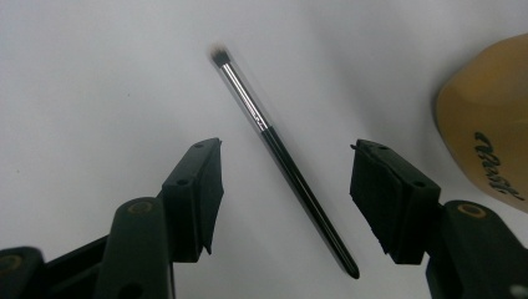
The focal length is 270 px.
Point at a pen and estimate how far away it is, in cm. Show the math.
Pixel: (218, 54)
Edges: (215, 48), (356, 278)
Span in the image = sqrt((356 - 215)^2 + (278 - 48)^2) = 270 px
Physical span: about 15.4 cm
Distance from the camera = focal length * physical span / span in the image = 270 * 15.4 / 270 = 15.4 cm
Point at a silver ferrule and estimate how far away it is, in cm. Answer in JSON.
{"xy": [248, 102], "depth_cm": 14.9}
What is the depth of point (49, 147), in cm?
15.4
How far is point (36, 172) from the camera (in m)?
0.156
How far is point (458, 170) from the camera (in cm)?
15.1
